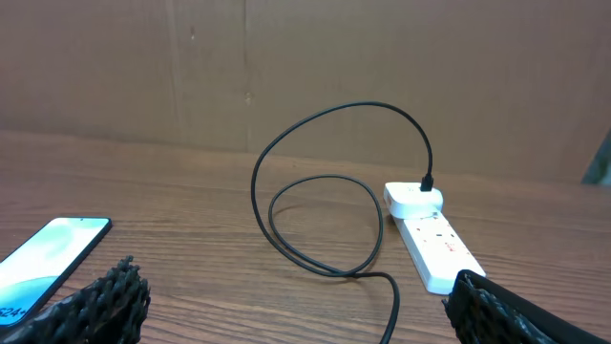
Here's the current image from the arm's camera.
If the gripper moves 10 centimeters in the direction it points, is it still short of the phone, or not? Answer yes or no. Yes
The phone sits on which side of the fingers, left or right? Left
